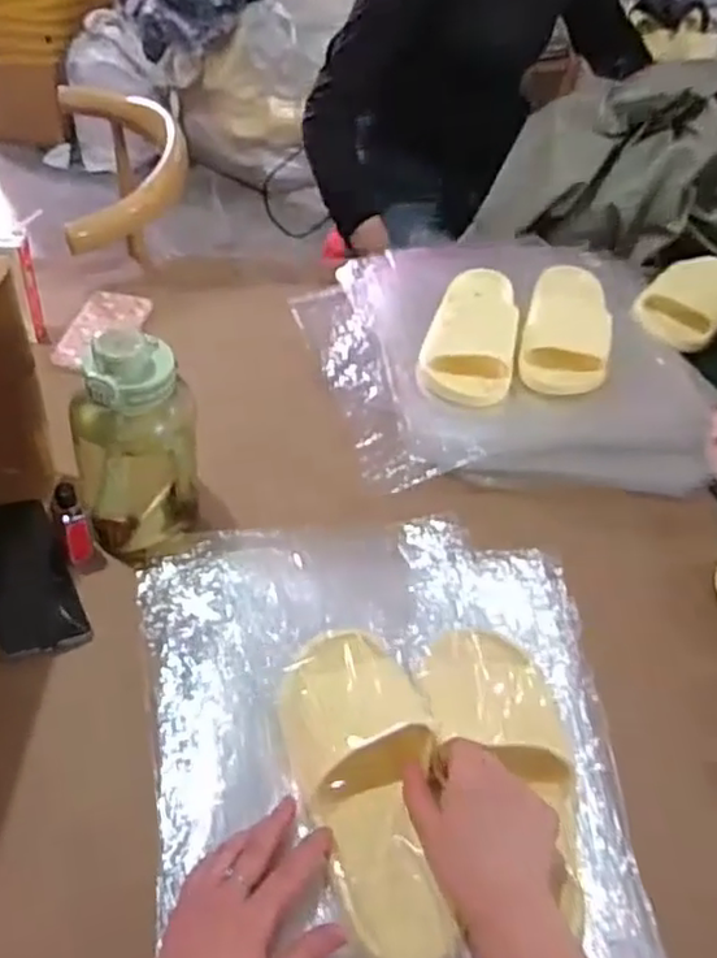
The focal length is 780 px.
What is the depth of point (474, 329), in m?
0.900
